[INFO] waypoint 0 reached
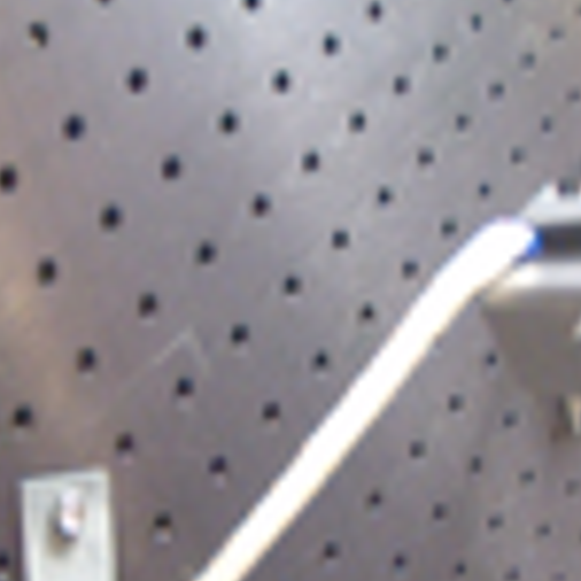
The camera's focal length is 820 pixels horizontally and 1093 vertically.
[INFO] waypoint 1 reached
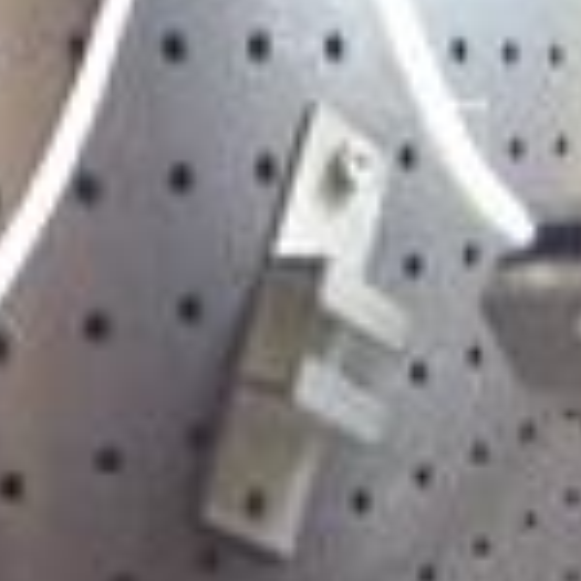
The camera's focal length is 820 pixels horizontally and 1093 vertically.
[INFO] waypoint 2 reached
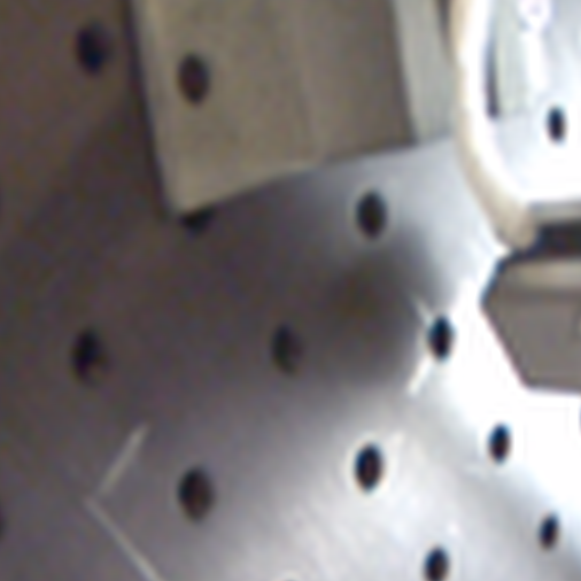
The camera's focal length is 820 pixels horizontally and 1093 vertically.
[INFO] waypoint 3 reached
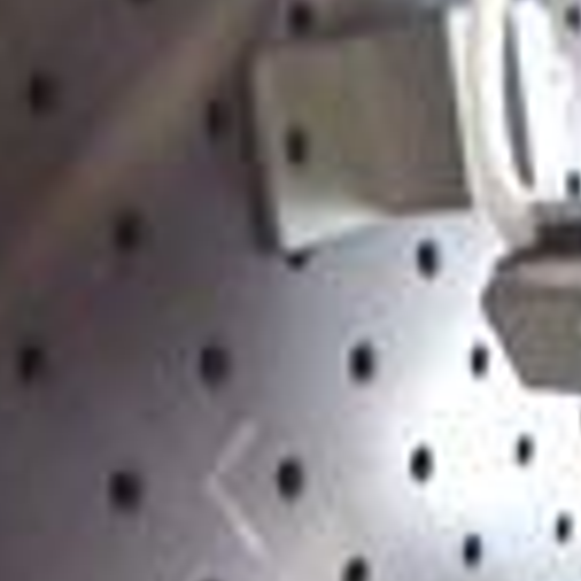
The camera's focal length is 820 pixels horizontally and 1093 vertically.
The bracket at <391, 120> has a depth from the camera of 16 cm.
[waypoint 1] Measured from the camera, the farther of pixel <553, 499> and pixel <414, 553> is pixel <553, 499>.
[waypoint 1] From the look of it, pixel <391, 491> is 24 cm from the camera.
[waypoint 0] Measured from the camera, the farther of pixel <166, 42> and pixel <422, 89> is pixel <422, 89>.
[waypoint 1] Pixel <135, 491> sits 19 cm from the camera.
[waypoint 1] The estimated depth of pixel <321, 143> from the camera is 22 cm.
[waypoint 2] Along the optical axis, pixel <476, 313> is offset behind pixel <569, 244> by 3 cm.
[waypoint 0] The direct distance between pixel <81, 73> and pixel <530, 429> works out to 23 cm.
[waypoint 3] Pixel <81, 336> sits 14 cm from the camera.
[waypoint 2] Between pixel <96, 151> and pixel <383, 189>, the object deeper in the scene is pixel <383, 189>.
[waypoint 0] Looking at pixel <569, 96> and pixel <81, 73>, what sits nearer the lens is pixel <81, 73>.
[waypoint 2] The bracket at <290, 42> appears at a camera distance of 13 cm.
